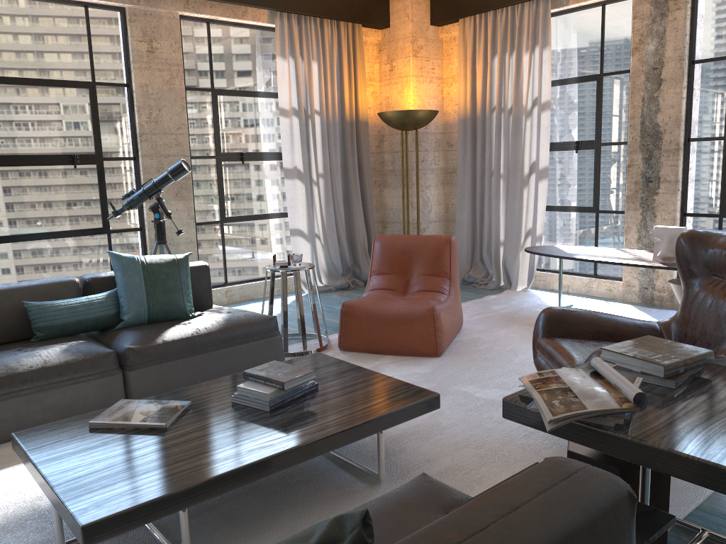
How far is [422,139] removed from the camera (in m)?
6.99

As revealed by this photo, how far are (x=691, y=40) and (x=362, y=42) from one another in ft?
10.5

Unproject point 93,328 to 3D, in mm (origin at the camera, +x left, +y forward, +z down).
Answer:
(1604, 3747, 336)

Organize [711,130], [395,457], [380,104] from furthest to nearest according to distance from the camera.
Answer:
[380,104] > [711,130] > [395,457]

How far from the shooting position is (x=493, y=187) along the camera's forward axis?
21.1ft

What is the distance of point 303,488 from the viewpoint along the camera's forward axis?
8.46 ft

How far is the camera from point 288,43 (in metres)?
6.26

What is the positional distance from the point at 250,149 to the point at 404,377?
335 cm

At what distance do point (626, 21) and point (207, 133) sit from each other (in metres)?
3.92

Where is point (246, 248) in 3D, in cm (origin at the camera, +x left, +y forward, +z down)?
(118, 637, -24)

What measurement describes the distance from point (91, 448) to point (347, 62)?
536 centimetres

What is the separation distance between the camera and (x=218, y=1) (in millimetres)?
5623

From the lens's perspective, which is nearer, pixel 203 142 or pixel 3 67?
pixel 3 67

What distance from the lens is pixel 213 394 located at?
9.23 feet

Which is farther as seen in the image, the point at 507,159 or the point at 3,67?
the point at 507,159

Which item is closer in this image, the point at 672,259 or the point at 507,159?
the point at 672,259

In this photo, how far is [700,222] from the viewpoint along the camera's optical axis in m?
5.29

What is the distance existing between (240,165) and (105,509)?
4724 mm

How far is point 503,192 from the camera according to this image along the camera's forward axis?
6.40 meters

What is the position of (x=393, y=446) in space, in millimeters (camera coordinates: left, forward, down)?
(-140, 2929, 814)

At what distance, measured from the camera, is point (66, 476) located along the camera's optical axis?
2.10m

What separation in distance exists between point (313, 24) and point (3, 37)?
112 inches

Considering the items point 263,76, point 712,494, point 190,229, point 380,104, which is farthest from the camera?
point 380,104
